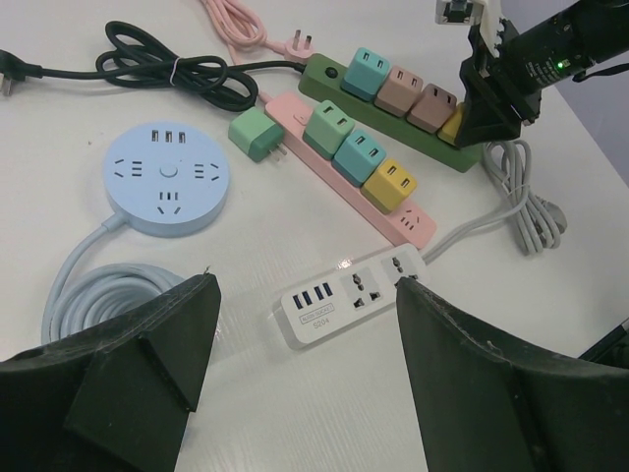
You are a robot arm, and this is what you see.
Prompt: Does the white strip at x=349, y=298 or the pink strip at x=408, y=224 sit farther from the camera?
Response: It would be the pink strip.

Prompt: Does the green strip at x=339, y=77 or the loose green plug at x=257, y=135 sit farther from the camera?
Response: It would be the green strip.

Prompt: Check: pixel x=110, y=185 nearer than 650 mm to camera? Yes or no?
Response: Yes

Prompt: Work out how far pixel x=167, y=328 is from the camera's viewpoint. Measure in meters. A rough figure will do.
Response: Close to 0.10 m.

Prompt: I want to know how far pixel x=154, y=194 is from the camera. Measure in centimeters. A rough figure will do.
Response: Pixel x=154, y=194 sits about 33 cm away.

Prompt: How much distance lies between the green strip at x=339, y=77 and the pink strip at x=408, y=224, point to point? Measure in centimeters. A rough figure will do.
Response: 20 cm or so.

